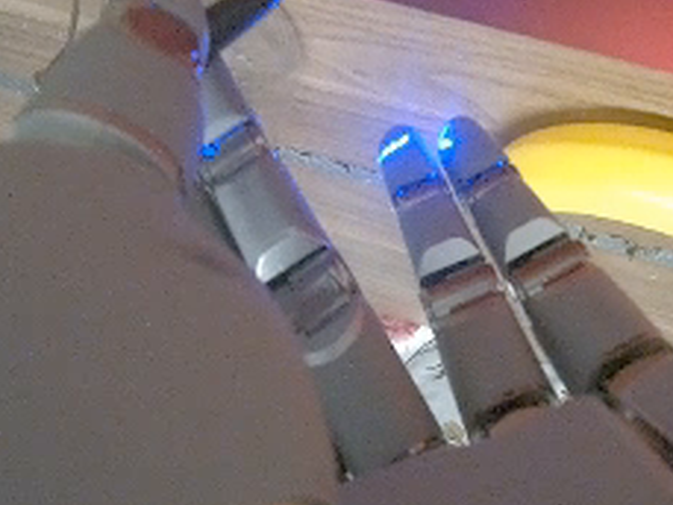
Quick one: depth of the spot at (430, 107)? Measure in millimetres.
That's 295mm.
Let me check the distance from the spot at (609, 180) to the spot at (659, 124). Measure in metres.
Just about 0.028m.
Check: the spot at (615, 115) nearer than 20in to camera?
yes
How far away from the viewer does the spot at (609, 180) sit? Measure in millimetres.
Its depth is about 250mm.
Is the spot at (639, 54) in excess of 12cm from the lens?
yes
